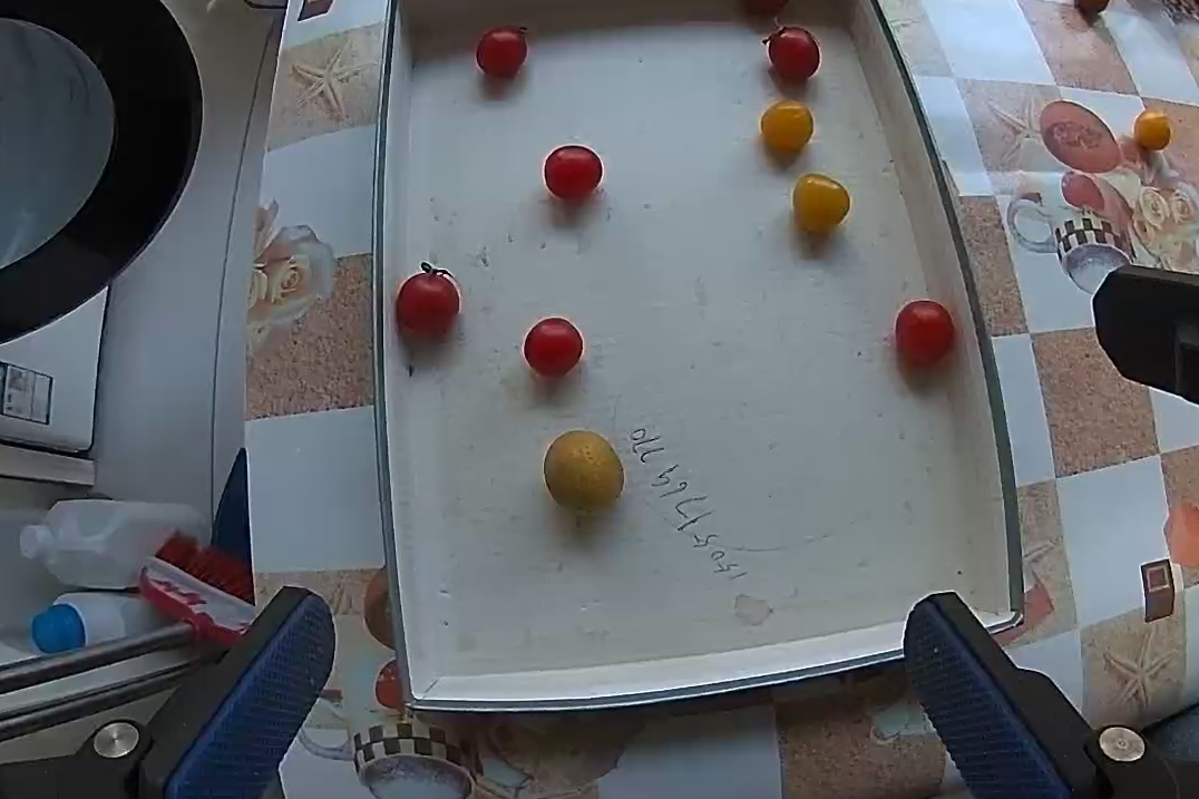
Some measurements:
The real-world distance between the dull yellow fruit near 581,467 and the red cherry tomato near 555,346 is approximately 4 cm.
